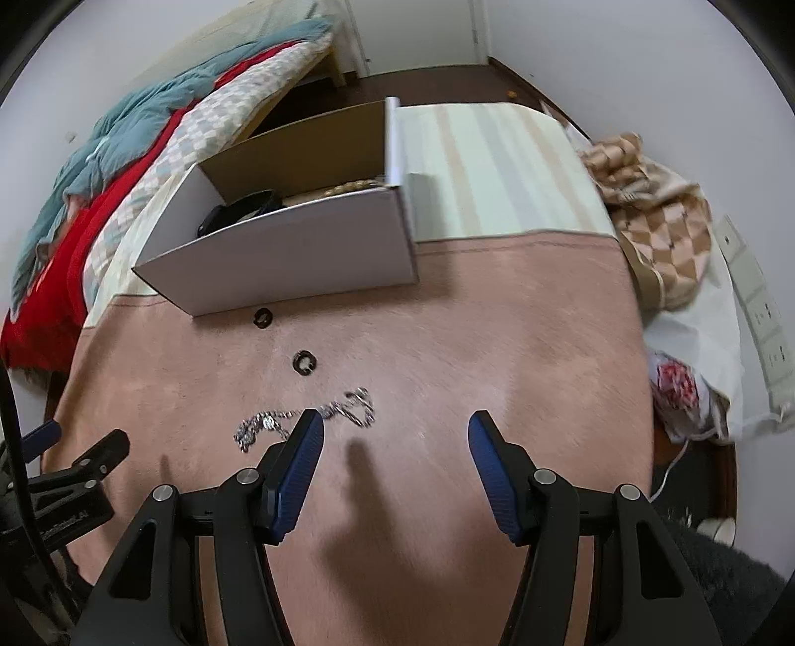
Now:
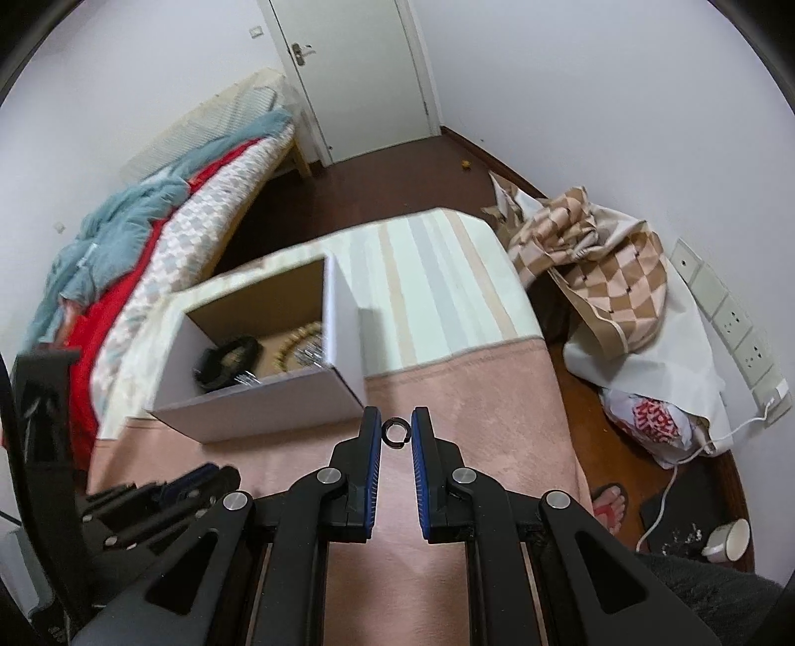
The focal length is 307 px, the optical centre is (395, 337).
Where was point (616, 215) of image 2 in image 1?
[667, 172]
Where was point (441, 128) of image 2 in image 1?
[488, 58]
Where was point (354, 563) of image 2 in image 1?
[380, 482]
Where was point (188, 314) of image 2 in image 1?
[199, 165]
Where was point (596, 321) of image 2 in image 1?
[639, 265]
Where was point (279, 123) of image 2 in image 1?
[317, 30]
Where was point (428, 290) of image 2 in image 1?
[493, 166]
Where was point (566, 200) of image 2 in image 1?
[622, 141]
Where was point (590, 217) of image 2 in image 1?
[642, 166]
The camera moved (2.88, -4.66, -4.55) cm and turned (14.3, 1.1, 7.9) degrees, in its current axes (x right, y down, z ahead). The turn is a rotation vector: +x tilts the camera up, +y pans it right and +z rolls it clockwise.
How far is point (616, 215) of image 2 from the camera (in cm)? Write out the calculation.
Same point in image 1: (667, 172)
Lens distortion: too large to triangulate
Estimated depth ≈ 53.9 cm
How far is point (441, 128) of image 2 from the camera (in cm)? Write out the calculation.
Same point in image 1: (488, 58)
Lens distortion: too large to triangulate
Estimated depth ≈ 190.7 cm
